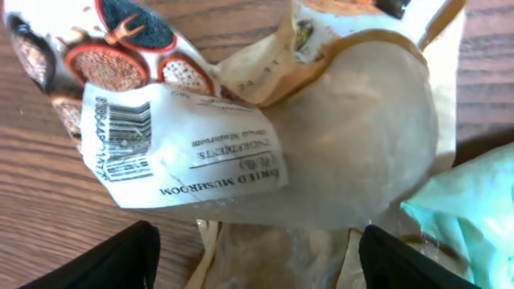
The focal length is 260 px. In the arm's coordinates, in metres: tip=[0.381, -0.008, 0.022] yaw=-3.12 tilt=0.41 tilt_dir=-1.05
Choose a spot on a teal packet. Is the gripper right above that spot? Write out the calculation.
Teal packet: pixel (461, 205)
Spot straight below the gripper: (268, 210)
Gap right in the picture ≈ 0.070 m
Gap up in the picture ≈ 0.014 m
Picture right, in the arm's axes = (cos(yaw), sin(yaw)) = (cos(-3.12), sin(-3.12)) = (-1.000, -0.022)
Picture up, in the arm's axes = (-sin(yaw), cos(yaw)) = (0.022, -1.000)
Move = gap right · picture right + gap up · picture up = 0.070 · (-1.000, -0.022) + 0.014 · (0.022, -1.000) = (-0.070, -0.016) m
Goal = tip + move = (0.381, -0.008) + (-0.070, -0.016) = (0.311, -0.024) m
Length of the move = √((-0.070)² + (-0.016)²) = 0.072 m
Lined up (within 0.02 m)? 0.072 ≥ 0.02, so no
